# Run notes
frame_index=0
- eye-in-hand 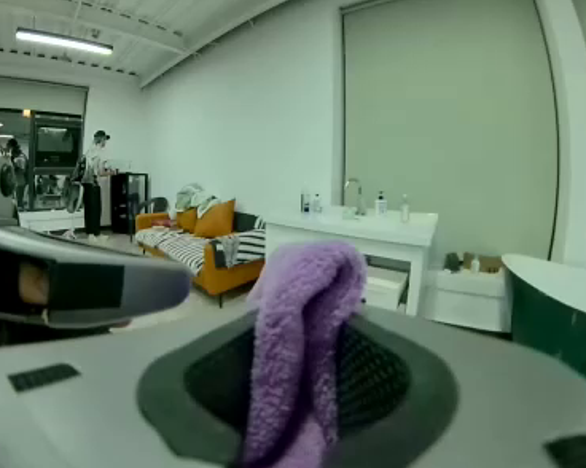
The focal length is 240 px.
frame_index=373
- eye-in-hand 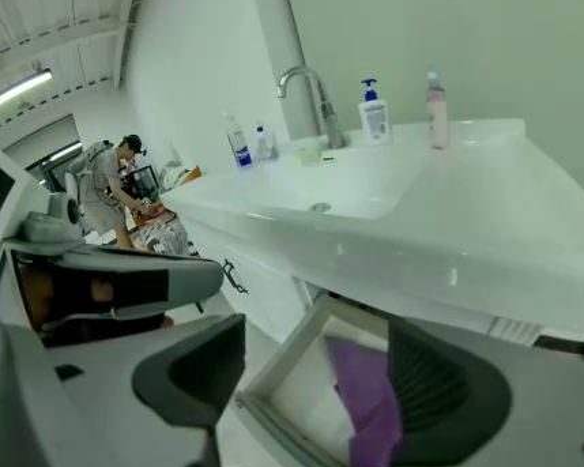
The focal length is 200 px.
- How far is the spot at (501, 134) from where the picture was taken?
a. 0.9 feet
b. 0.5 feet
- a.
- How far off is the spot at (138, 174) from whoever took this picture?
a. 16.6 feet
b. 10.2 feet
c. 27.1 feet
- b.
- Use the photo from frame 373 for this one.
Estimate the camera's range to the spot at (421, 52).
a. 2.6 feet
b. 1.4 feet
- b.
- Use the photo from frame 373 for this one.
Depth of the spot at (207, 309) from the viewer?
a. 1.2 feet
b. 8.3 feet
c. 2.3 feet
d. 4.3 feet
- d.
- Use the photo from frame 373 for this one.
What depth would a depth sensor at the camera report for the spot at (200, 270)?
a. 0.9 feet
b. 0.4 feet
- b.
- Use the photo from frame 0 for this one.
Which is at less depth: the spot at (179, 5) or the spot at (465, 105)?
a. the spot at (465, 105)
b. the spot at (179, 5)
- a.
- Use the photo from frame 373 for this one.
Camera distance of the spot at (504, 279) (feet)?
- 0.3 feet
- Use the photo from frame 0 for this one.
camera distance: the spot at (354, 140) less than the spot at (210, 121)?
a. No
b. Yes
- b.
